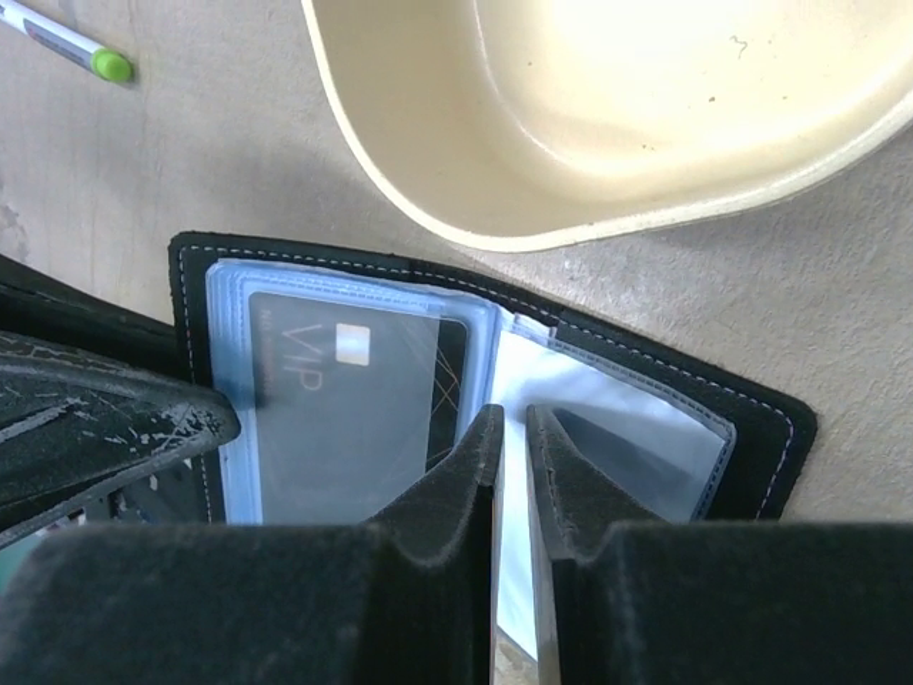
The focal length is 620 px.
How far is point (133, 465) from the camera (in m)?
0.148
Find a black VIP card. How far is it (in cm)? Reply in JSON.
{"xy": [355, 364], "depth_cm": 15.8}
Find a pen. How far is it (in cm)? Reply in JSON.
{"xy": [62, 39], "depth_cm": 22.2}
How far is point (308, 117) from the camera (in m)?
0.174
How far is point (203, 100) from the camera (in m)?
0.200
